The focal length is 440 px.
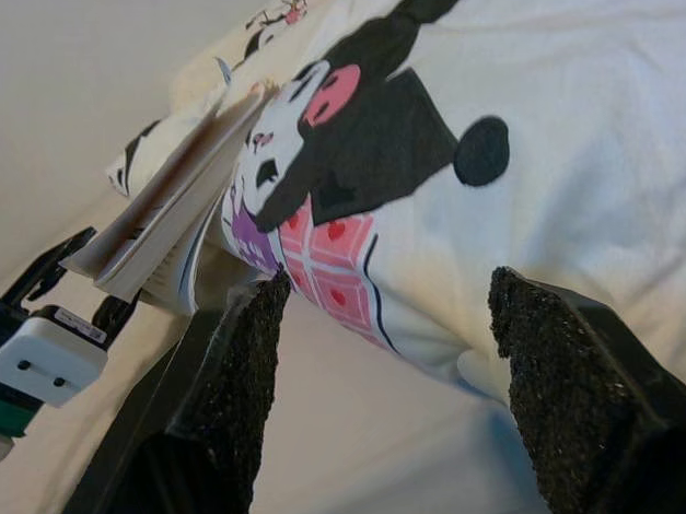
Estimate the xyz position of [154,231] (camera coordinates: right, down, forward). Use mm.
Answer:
(-130, -18, 305)

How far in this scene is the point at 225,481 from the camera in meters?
0.066

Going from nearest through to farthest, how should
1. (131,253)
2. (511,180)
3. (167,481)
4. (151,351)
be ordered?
1. (167,481)
2. (511,180)
3. (131,253)
4. (151,351)

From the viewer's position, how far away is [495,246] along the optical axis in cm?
12.0

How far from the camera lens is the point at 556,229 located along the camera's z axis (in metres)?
0.108

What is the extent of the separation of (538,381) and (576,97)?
7.3cm

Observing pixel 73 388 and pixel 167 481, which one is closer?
pixel 167 481

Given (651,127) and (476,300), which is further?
(476,300)

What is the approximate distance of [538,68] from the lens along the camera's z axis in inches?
4.96

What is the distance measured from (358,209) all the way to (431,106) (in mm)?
44

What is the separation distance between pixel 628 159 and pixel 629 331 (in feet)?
0.156

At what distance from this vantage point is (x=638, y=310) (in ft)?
0.308

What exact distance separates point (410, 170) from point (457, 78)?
0.036 meters

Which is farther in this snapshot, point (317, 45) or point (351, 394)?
point (317, 45)

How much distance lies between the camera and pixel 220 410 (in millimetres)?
64

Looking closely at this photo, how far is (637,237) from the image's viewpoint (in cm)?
9.7

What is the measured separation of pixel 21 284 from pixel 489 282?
310 millimetres

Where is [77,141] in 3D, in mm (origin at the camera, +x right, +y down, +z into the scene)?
(-538, -233, 890)

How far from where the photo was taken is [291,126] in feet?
0.795

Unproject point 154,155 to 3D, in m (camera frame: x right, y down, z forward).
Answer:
(-0.191, -0.102, 0.446)

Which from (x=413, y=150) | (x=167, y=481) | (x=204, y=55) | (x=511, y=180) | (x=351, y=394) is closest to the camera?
(x=167, y=481)

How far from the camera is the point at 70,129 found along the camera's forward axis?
2.879 ft

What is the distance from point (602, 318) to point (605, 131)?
5.3cm
